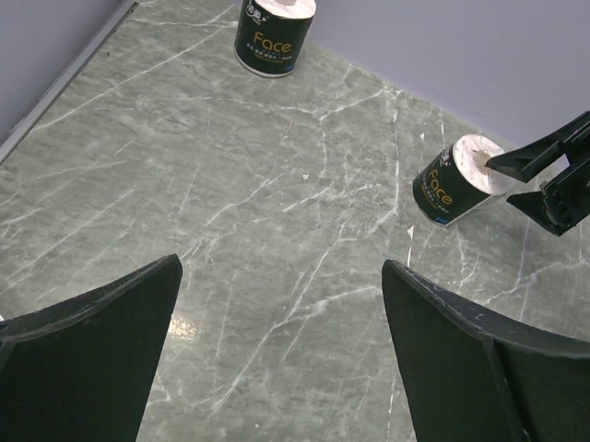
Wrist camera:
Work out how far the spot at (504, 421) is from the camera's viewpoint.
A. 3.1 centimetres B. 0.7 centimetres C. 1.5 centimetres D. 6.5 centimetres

D.

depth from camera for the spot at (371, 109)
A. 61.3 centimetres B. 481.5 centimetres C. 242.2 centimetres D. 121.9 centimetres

A.

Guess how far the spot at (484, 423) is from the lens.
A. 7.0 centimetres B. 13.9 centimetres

A.

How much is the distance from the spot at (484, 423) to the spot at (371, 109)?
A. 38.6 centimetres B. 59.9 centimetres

B.

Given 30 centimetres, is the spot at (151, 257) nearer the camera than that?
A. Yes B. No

B.

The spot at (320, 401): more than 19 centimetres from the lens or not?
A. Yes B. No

A.

